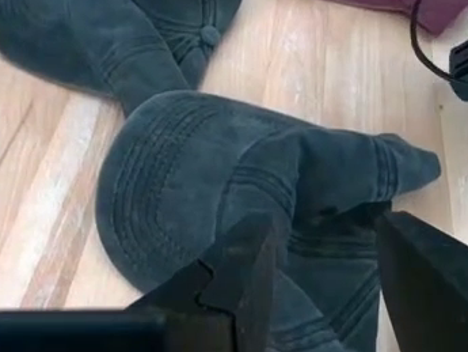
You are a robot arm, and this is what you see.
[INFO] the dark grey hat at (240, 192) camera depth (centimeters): 24
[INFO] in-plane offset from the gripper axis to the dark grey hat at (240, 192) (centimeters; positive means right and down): (-3, 5)
